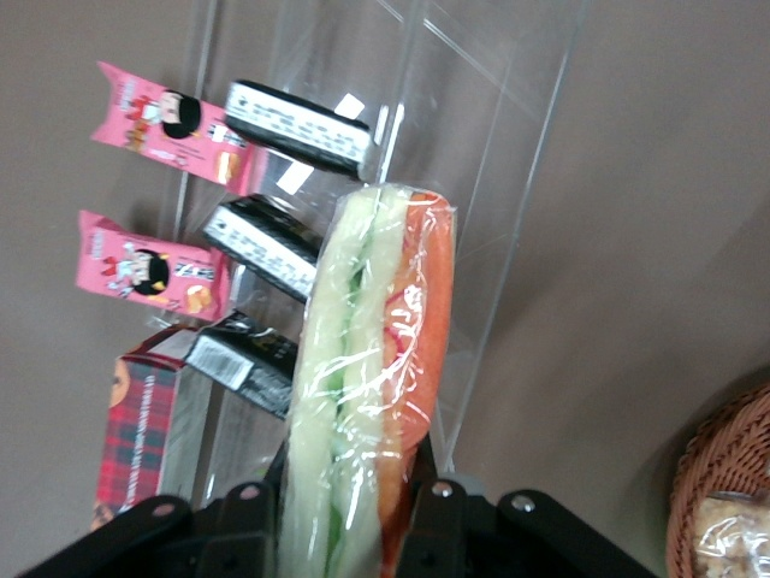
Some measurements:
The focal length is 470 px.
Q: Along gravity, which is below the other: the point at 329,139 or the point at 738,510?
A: The point at 738,510.
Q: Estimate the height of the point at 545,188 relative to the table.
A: About 0.00 m.
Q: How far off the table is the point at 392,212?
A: About 0.24 m.
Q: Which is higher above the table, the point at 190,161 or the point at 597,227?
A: The point at 190,161.
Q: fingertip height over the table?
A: About 0.24 m.
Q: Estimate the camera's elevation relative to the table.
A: About 0.38 m.
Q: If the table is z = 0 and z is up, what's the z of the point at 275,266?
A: About 0.14 m.
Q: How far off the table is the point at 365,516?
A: About 0.28 m.
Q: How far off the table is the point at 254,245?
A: About 0.14 m.
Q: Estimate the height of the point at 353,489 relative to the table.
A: About 0.28 m.
